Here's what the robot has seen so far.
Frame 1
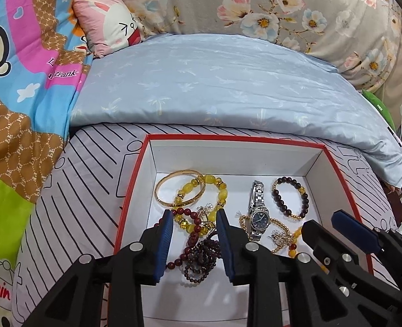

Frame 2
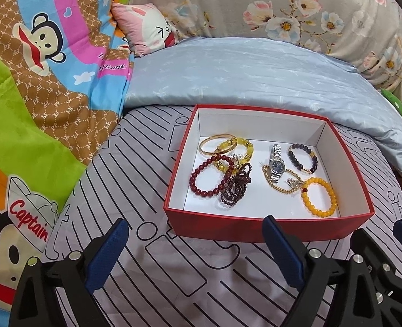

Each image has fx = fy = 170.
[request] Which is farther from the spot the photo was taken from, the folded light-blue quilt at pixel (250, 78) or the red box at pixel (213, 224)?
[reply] the folded light-blue quilt
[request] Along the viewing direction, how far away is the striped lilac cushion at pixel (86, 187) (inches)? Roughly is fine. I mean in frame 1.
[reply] approximately 8 in
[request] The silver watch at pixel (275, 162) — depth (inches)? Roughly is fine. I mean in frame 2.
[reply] approximately 9 in
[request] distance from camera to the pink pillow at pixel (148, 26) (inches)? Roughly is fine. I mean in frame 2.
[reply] approximately 25 in
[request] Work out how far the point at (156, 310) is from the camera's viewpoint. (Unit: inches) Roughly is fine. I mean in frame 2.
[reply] approximately 5 in
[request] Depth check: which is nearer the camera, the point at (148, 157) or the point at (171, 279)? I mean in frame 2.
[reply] the point at (171, 279)
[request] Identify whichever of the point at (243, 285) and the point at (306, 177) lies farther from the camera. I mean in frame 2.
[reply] the point at (306, 177)
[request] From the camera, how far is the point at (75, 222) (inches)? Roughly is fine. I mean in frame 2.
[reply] approximately 8 in
